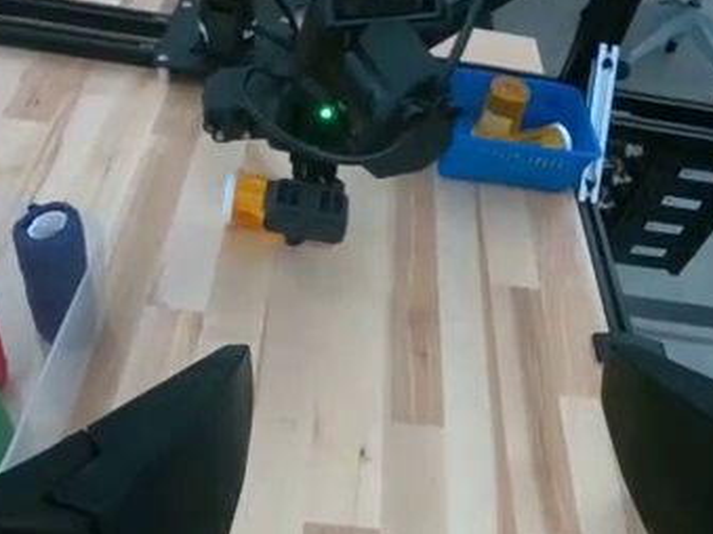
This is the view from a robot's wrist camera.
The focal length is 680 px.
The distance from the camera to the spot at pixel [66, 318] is four hundred nine millimetres.
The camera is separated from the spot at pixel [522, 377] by five hundred twenty-seven millimetres.
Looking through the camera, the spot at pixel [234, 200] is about five hundred ninety-six millimetres away.
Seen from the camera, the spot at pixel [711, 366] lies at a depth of one thousand seven hundred forty-seven millimetres.
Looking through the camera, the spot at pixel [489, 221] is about six hundred forty-six millimetres away.
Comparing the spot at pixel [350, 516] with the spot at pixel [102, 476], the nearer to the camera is the spot at pixel [102, 476].
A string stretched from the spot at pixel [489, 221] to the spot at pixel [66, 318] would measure three hundred eighty-eight millimetres.
